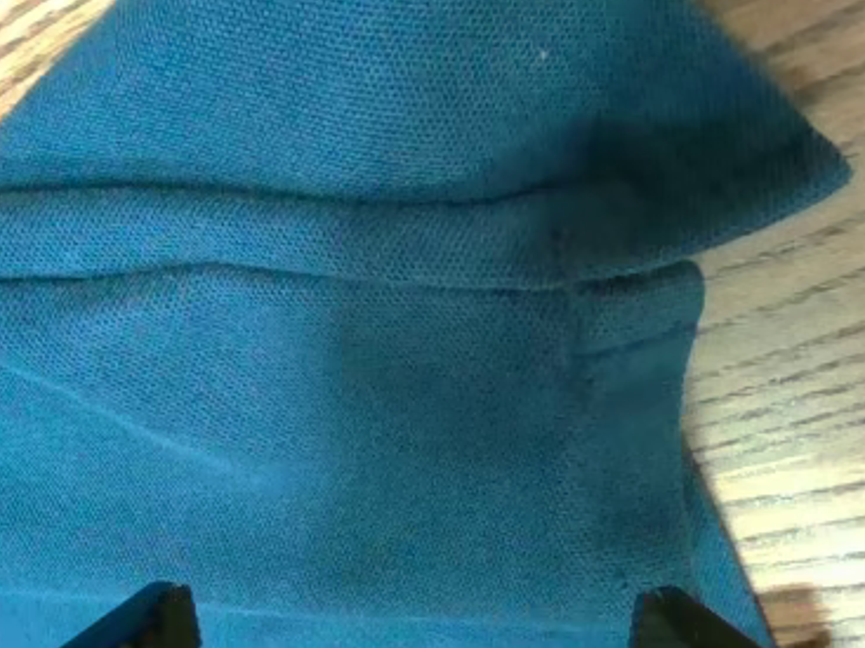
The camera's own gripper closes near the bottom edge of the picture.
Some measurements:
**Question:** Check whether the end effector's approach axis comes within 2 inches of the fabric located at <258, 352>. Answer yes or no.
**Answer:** Yes

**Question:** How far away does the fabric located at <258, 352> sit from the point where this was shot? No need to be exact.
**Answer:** 6 inches

